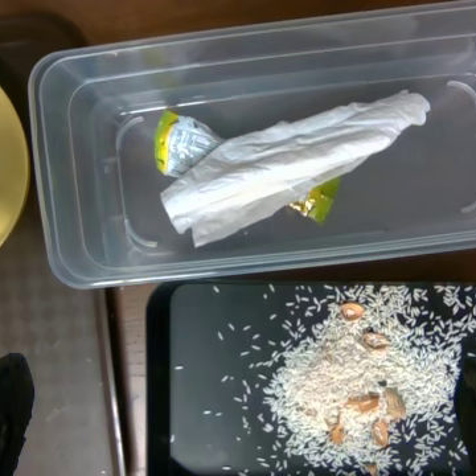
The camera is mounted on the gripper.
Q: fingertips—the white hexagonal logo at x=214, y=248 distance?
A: I don't see a white hexagonal logo.
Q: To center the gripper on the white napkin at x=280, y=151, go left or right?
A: Right.
